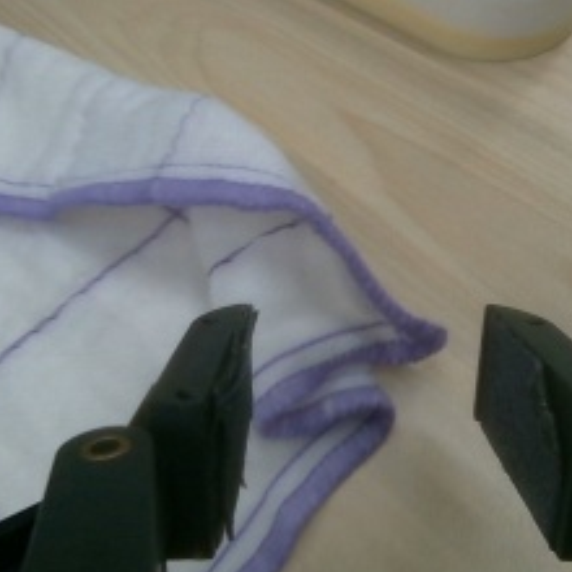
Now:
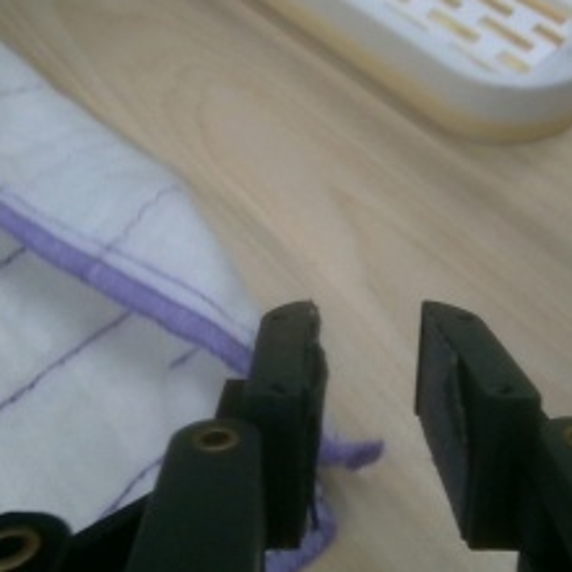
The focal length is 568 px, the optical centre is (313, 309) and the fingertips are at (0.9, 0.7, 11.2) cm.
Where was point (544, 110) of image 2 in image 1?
[540, 21]
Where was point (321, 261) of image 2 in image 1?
[340, 178]
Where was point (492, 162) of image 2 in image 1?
[494, 77]
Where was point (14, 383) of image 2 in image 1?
[35, 315]
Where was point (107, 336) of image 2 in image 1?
[131, 261]
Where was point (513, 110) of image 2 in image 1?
[510, 23]
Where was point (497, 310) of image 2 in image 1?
[520, 206]
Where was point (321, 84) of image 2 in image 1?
[315, 21]
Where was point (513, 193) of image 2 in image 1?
[518, 103]
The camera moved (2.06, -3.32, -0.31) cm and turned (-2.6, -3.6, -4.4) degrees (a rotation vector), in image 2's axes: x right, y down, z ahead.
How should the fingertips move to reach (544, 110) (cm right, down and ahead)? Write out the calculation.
In image 1: (540, 21)
Lens distortion: small
With the camera's turn undone = (540, 21) rotated by (2.6, 3.6, 4.4) degrees = (613, 0)
Disparity in y = 0 - 110 = -110 px
Pixels from centre = 0 - 309 = -309 px
Depth = (focal length · move down - pixels from centre · move ahead) / disparity = (568 · (-3.32) - (-309) · (-0.31)) / (-110) = (-1885.76 - 95.79) / (-110) = -1981.55 / (-110) = 18.0 cm
Right of the camera = (x - centre x) · depth / focal length = (544 - 313) · 18.0 / 568 = 7.3 cm
Down from the camera = (y - centre y) · depth / focal length = (110 - 309) · 18.0 / 568 = -6.3 cm
Offset = (right, down, depth) - fingertips = (7.3, -6.3, 18.0) - (0.9, 0.7, 11.2) = (6.4, -7.0, 6.8) cm
Would the fingertips close on that exact spot? no
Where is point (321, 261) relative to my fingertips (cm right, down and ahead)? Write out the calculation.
In image 1: (340, 178)
Lens distortion: small
With the camera's turn undone = (340, 178) rotated by (2.6, 3.6, 4.4) degrees = (388, 154)
Disparity in y = 154 - 261 = -107 px
Pixels from centre = 154 - 309 = -155 px
Depth = (focal length · move down - pixels from centre · move ahead) / disparity = (568 · (-3.32) - (-155) · (-0.31)) / (-107) = (-1885.76 - 48.05) / (-107) = -1933.81 / (-107) = 18.1 cm
Right of the camera = (x - centre x) · depth / focal length = (321 - 313) · 18.1 / 568 = 0.3 cm
Down from the camera = (y - centre y) · depth / focal length = (261 - 309) · 18.1 / 568 = -1.5 cm
Offset = (right, down, depth) - fingertips = (0.3, -1.5, 18.1) - (0.9, 0.7, 11.2) = (-0.6, -2.2, 6.9) cm
Would the fingertips close on that exact spot? no
